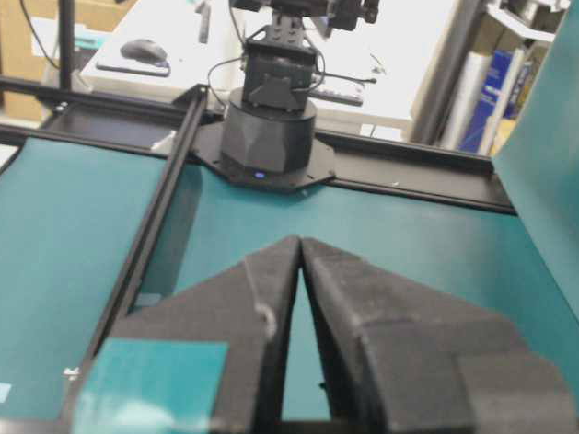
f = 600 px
[request] What is the Euclidean distance between point (x=240, y=152) and point (x=127, y=46), in cm?
[reply] 50.7 cm.
[request] Point (x=295, y=340) vs point (x=192, y=17), which is nearer the lens?
[reply] Point (x=295, y=340).
[request] Can you tell how far point (x=240, y=152) is from the camera, in cm?
[reply] 80.3 cm.
[request] Camera distance of point (x=116, y=82), in cm?
[reply] 106.3 cm.
[request] Estimate the camera's range to point (x=54, y=261). [cm]
[reply] 58.9 cm.
[request] Between point (x=76, y=314) and point (x=127, y=46), which is at greater depth?
[reply] Point (x=127, y=46).
[request] Give me the direct distance from point (x=295, y=340) to point (x=116, y=82). [cm]
[reply] 69.5 cm.
